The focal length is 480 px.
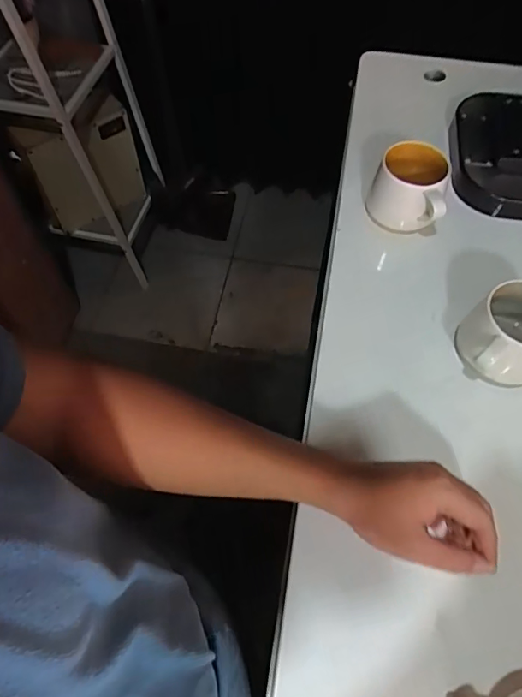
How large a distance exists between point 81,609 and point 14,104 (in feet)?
4.20

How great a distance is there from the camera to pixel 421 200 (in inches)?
21.87

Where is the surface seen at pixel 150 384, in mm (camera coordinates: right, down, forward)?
(-80, 26, 348)

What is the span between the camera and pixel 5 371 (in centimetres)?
27.4

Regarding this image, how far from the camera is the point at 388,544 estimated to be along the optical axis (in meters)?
0.37

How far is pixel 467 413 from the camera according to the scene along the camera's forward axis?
1.586ft

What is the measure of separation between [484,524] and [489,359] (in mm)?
153

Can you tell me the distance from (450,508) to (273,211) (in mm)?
1538

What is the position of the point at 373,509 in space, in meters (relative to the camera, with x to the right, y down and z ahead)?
(0.085, 0.122, 0.366)

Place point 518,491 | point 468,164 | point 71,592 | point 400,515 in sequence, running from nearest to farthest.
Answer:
1. point 71,592
2. point 400,515
3. point 518,491
4. point 468,164

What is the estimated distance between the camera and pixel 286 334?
1584 mm

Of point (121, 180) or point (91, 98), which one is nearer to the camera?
point (91, 98)

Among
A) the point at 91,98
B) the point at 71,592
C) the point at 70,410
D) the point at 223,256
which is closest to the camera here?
the point at 71,592

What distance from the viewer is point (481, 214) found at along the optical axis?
616 mm

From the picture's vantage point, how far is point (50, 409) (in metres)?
0.32

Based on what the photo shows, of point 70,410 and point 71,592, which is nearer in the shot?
point 71,592

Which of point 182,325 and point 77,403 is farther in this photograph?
point 182,325

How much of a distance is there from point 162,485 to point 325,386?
0.693ft

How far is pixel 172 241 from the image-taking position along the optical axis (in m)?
1.81

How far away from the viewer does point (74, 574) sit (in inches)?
8.31

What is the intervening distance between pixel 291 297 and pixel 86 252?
781mm

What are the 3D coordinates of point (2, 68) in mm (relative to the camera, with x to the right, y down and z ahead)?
(-624, -678, 1172)

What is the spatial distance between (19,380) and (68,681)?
0.17 meters
